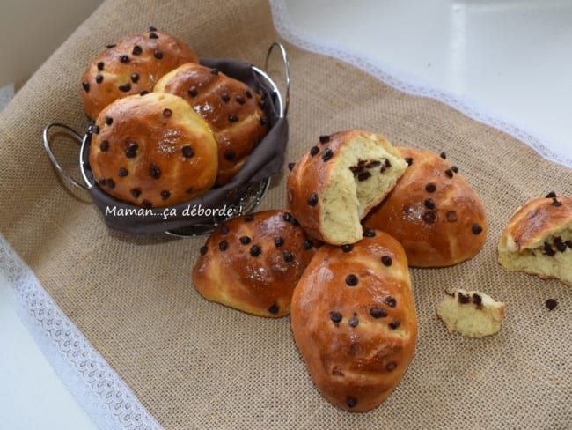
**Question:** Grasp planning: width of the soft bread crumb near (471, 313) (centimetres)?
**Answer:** That'd be about 2.8 centimetres.

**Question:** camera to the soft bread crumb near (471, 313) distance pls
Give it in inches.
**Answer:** 20.6 inches from the camera.

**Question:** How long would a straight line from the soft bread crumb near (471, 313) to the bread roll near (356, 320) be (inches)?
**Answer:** That's roughly 3.5 inches.

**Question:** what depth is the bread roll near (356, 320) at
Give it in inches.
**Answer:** Estimated at 18.7 inches.

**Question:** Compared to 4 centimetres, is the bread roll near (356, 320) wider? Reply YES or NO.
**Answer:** YES

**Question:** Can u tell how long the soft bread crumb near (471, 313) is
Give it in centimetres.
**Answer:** Somewhere around 4.2 centimetres.

